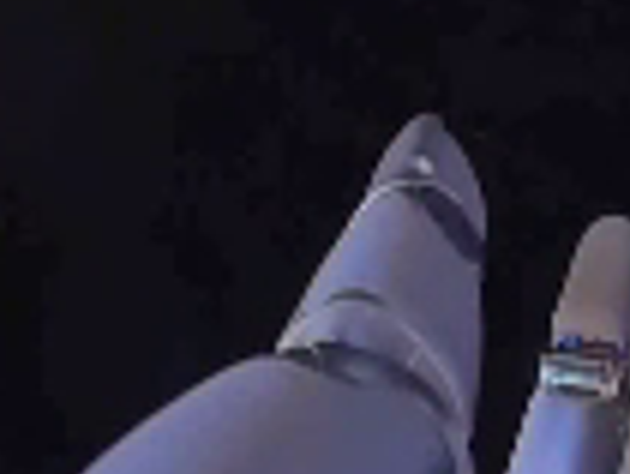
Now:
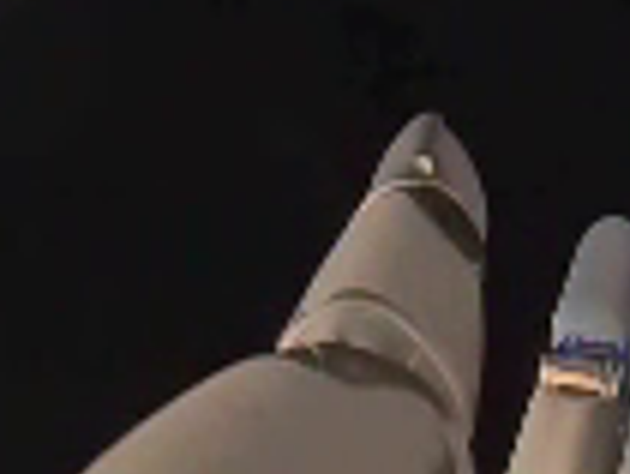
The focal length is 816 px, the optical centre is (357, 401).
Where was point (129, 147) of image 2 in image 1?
[102, 265]
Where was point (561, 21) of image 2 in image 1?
[536, 189]
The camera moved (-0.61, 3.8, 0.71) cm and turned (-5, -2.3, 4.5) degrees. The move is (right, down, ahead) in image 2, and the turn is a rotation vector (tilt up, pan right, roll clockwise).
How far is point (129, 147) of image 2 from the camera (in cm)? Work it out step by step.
Same point in image 1: (102, 265)
Lens distortion: too large to triangulate
Depth ≈ 67.4 cm
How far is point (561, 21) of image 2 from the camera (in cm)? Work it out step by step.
Same point in image 1: (536, 189)
Lens distortion: too large to triangulate
Depth ≈ 60.5 cm
